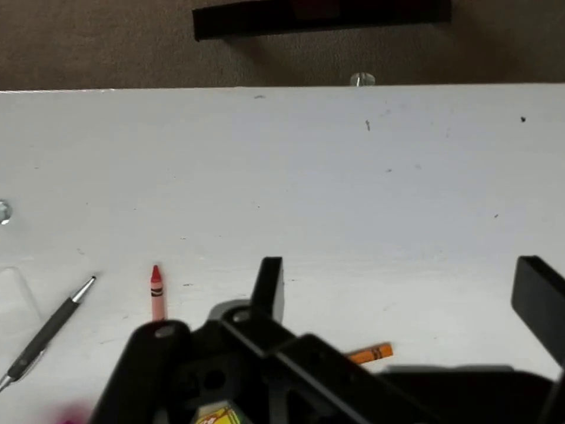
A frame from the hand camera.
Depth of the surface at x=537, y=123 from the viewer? ~302 millimetres
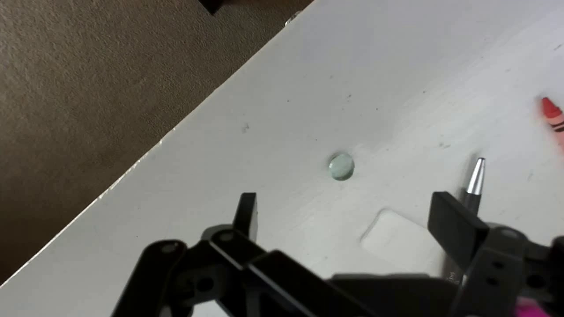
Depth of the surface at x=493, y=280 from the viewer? ~85 millimetres
